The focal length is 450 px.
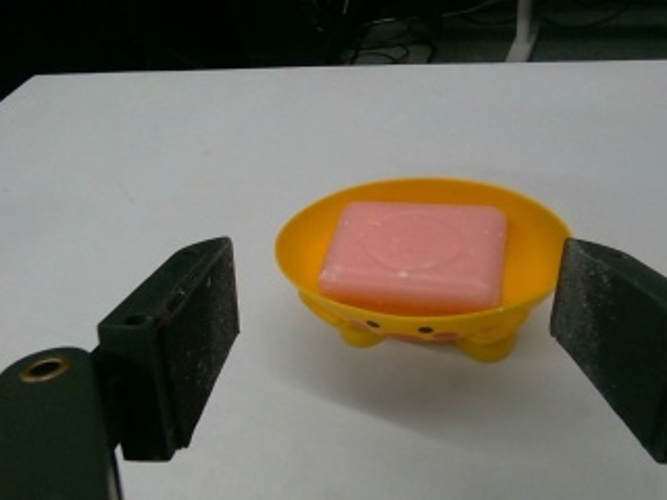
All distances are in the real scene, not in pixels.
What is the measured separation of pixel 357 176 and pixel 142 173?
0.625 ft

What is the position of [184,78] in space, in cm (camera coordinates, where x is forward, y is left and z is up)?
(47.7, 15.3, 17.8)

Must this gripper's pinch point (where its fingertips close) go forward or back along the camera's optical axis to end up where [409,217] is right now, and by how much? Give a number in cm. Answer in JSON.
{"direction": "forward", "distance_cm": 8.8}

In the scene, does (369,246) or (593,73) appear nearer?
(369,246)

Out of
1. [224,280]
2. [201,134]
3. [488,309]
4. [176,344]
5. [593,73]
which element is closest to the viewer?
[176,344]

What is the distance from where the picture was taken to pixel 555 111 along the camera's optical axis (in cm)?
29.7

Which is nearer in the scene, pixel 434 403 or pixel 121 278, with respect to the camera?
pixel 434 403

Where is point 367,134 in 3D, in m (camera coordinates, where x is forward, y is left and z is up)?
(0.336, -0.026, 0.086)

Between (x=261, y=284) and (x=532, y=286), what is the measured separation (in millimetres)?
155

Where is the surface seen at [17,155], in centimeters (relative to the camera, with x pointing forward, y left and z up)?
(47.1, 31.7, 9.6)

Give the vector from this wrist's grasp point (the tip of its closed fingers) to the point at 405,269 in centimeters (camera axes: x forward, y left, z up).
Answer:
(7.1, -1.4, -0.2)

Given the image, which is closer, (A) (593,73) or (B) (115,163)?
(A) (593,73)

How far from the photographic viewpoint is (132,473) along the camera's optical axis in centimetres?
22.2

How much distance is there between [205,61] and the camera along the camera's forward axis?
49.60 inches

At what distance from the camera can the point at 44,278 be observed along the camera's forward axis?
33.6cm

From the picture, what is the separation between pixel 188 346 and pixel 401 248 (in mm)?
125

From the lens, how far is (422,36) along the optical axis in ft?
5.582

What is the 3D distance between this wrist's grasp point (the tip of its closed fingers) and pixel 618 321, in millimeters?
50

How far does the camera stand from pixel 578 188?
0.253 m

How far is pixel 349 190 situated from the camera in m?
0.222

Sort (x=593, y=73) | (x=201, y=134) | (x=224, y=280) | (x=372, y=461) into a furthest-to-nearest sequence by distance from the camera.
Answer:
(x=201, y=134), (x=593, y=73), (x=372, y=461), (x=224, y=280)

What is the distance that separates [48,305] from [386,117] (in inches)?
10.73

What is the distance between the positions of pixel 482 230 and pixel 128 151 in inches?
13.65

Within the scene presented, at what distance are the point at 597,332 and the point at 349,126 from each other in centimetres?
29.0

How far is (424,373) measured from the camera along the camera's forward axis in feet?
0.694

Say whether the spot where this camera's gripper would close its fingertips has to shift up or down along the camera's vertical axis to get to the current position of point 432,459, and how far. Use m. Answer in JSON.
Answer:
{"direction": "down", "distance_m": 0.082}

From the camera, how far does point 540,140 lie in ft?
0.933
